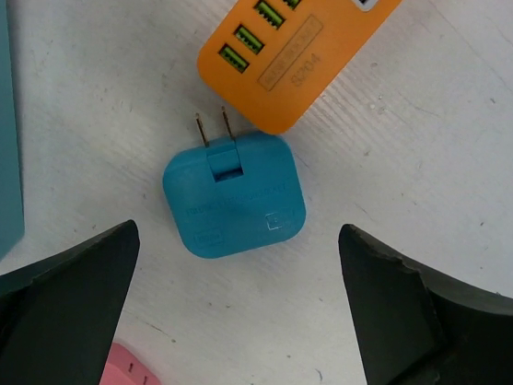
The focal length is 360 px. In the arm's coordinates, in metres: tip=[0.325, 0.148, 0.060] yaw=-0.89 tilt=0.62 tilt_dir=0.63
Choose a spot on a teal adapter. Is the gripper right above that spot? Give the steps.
Teal adapter: at (232, 190)
Where the gripper would land: (237, 208)
Error right in the picture ≈ -0.002 m
Error up in the picture ≈ 0.009 m
Picture right, in the arm's axes = (cos(yaw), sin(yaw)) = (cos(-0.89), sin(-0.89)) = (0.629, -0.777)
Picture up, in the arm's axes = (-sin(yaw), cos(yaw)) = (0.777, 0.629)
Move = error right × picture right + error up × picture up = -0.002 × (0.629, -0.777) + 0.009 × (0.777, 0.629) = (0.006, 0.007) m
New position = tip + move = (0.325, 0.148) + (0.006, 0.007) = (0.331, 0.155) m
Distance to move = √(0.006² + 0.007²) = 0.009 m
Lined up (within 0.02 m)? 0.009 < 0.02, so yes
